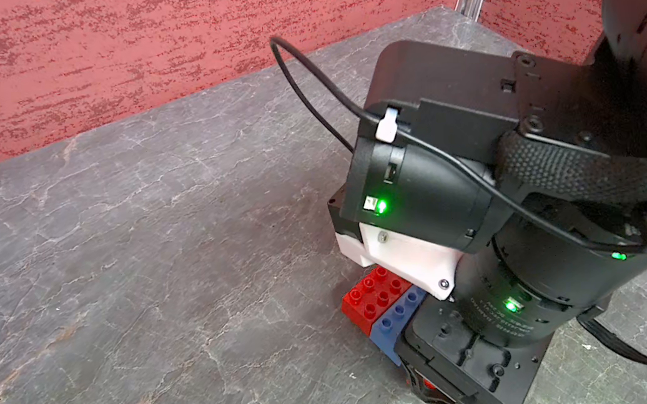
> Which is farther from the spot the photo was taken from, pixel (644,261) or pixel (266,333)?
pixel (266,333)
> Between pixel (494,356) and pixel (634,304), what's the distance (inches)? Digits only.
10.4
> Pixel (634,304) and pixel (550,55): which of them is farther from the lens?
pixel (550,55)
> Seen from the camera, which is farther off, pixel (282,196) or pixel (494,356)?
pixel (282,196)
> Tell me the distance from the viewpoint to pixel (269,343). (Unit: inches) Digits only.
13.9
